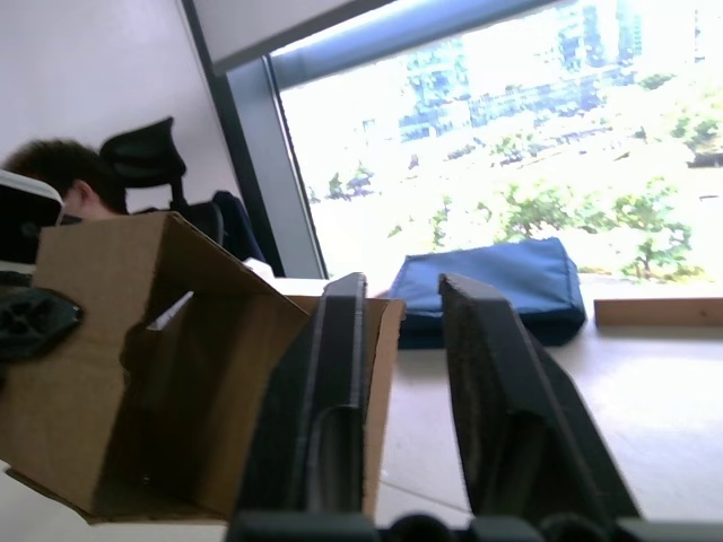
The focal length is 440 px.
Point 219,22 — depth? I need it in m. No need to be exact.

1.02 m

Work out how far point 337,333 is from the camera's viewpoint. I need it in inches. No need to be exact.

3 in

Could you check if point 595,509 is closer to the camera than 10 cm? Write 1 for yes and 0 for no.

1

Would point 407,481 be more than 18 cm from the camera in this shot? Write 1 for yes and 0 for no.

1

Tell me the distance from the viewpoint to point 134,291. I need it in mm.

131 mm

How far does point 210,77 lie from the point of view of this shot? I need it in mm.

1102 mm

